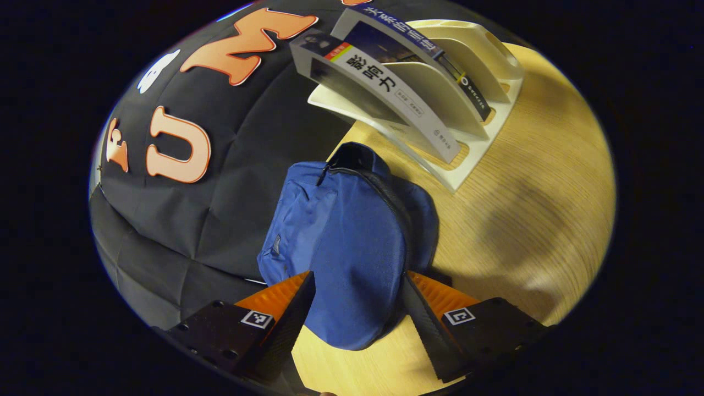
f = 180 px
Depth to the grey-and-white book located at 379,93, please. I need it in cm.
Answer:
Looks like 13.6cm.
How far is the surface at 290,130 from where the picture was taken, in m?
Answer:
Around 0.490m.
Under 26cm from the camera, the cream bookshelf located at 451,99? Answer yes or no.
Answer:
Yes.
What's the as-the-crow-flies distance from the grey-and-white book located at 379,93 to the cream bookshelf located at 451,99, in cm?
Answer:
I get 7.9cm.
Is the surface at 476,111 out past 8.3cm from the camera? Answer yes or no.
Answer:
Yes.
